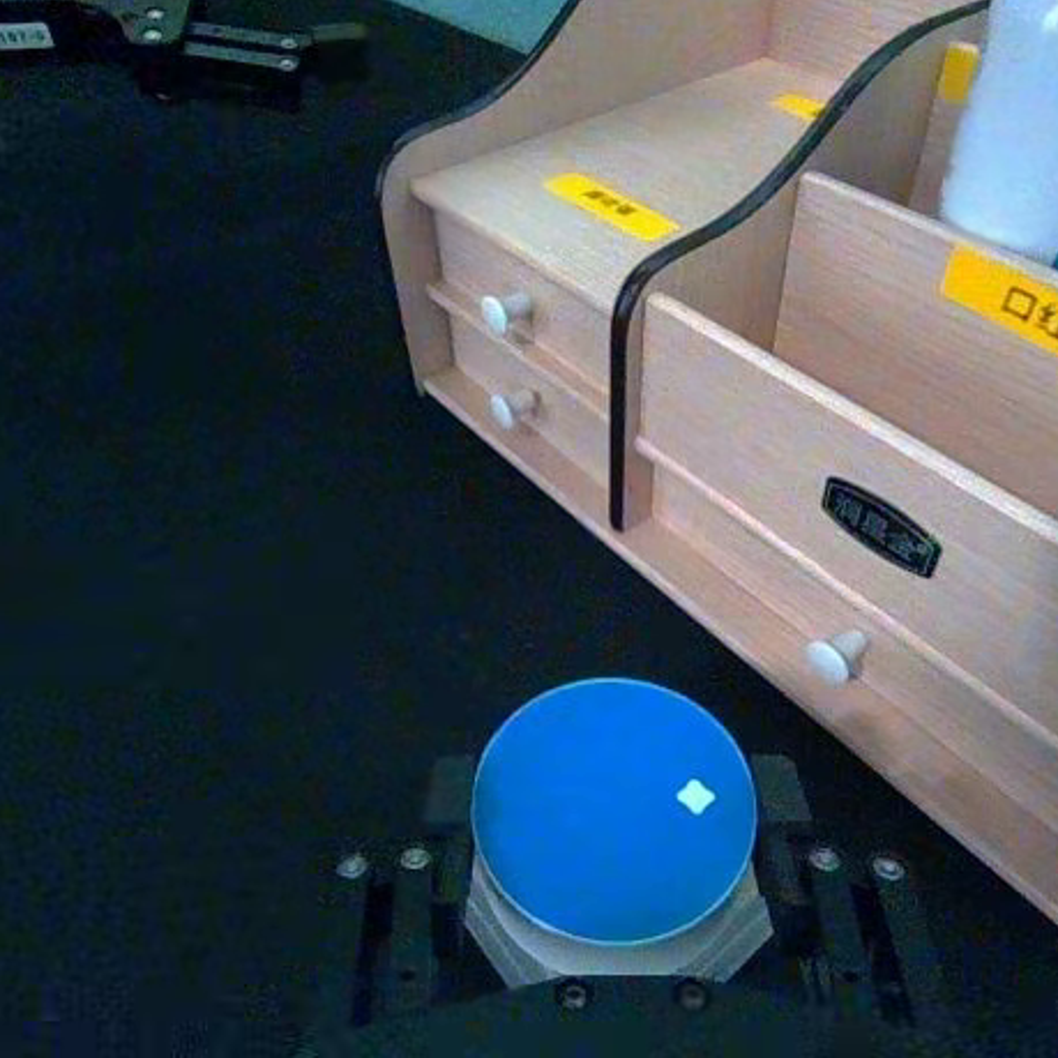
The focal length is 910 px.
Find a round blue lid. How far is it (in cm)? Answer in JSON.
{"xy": [614, 791], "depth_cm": 15.2}
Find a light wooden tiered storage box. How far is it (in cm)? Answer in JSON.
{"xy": [692, 296], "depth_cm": 24.2}
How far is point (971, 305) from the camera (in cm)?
22.0
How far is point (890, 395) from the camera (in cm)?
25.3
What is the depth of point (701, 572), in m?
0.272
